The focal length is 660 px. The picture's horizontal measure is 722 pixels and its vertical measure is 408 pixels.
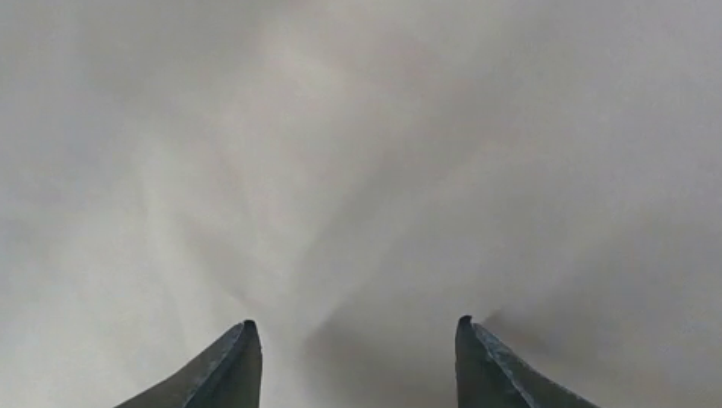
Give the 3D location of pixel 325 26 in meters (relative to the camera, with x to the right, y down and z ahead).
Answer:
(-0.009, -0.045, 0.173)

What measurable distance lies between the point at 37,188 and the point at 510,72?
0.486 feet

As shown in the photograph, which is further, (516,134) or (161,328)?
(161,328)

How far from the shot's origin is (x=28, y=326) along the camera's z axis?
20.7cm

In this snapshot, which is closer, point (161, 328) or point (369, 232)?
point (369, 232)

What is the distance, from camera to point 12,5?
212 millimetres

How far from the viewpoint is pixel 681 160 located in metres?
0.142

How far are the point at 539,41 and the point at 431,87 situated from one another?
0.027 metres

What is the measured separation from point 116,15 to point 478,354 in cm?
14.7

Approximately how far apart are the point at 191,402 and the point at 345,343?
7.7 cm

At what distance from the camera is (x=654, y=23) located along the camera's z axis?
0.145 m

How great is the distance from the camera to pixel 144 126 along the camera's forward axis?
7.58 inches

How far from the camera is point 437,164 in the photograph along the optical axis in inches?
6.34

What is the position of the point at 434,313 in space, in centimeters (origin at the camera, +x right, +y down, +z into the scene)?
(1.8, 2.7, 16.0)

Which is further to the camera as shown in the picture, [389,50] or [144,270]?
[144,270]

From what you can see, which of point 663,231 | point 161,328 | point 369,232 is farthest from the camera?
point 161,328

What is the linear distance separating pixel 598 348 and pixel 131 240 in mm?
132

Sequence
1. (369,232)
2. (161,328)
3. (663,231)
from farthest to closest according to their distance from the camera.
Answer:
(161,328) → (369,232) → (663,231)

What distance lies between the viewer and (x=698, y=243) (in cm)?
14.0

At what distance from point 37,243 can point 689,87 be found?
7.39 inches

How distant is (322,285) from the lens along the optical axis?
17.1 cm

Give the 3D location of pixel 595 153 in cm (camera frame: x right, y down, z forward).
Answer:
(5.3, -1.1, 14.8)

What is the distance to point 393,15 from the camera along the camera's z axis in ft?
0.546
